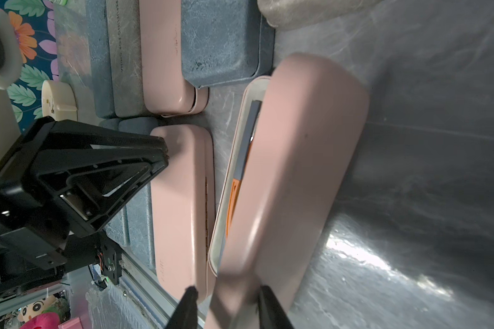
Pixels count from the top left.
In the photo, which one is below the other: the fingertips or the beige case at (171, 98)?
the fingertips
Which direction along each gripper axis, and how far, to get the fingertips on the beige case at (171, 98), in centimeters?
left: 4.3, up: 6.4, forward: 13.3
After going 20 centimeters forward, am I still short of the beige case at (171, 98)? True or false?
false
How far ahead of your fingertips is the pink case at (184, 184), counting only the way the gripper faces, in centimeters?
10.4
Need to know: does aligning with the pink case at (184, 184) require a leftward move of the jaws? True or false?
true
